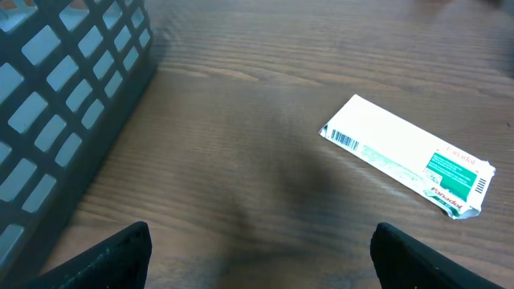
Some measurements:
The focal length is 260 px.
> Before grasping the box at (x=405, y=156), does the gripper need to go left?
No
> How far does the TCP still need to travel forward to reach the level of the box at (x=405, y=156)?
Roughly 0.116 metres
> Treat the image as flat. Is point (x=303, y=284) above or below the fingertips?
Below
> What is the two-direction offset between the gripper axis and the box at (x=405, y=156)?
Right: 0.121 metres, down: 0.030 metres
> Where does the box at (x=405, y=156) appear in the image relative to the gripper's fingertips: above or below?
Above
